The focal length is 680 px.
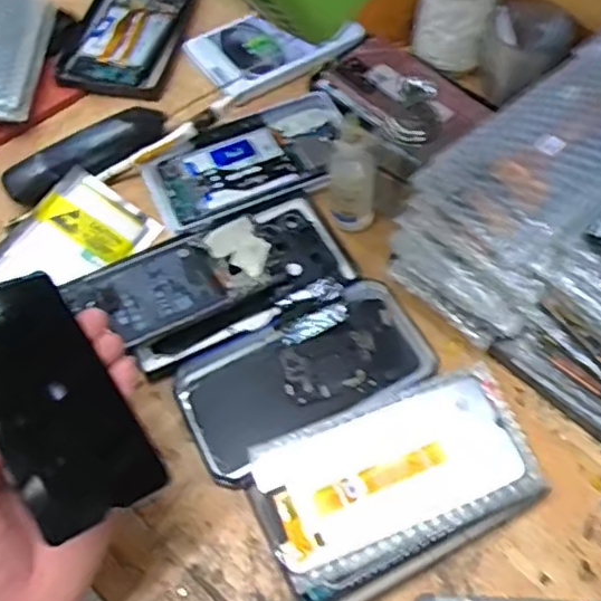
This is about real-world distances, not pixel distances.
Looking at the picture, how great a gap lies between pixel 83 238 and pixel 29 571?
0.853ft

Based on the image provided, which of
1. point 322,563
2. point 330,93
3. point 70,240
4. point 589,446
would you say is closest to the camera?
point 322,563

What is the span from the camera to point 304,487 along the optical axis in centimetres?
42.2

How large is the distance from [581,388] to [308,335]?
0.631 ft

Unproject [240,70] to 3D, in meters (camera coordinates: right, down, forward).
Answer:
(-0.055, -0.217, 0.634)

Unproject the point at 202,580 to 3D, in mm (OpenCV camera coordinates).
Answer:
(-58, 169, 425)

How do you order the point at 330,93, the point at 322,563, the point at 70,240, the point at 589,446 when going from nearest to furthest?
the point at 322,563, the point at 589,446, the point at 70,240, the point at 330,93

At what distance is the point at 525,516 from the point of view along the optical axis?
1.436ft

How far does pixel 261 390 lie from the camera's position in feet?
1.580

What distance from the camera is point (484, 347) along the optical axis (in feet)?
1.585

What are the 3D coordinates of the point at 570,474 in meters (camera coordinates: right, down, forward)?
(0.181, 0.115, 0.452)

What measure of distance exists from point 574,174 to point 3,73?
50.0cm

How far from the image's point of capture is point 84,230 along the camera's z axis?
0.543 m

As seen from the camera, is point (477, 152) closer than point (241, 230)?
Yes

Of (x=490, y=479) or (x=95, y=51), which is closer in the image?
(x=490, y=479)

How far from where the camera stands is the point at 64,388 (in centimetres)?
59.6

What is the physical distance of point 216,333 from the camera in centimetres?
50.9

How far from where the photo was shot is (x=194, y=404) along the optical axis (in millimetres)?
478

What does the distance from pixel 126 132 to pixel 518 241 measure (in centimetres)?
34.7

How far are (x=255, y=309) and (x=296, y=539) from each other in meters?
0.175

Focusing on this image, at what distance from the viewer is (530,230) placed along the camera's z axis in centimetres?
40.3

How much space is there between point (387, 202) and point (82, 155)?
0.840 ft

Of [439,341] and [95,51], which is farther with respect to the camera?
[95,51]
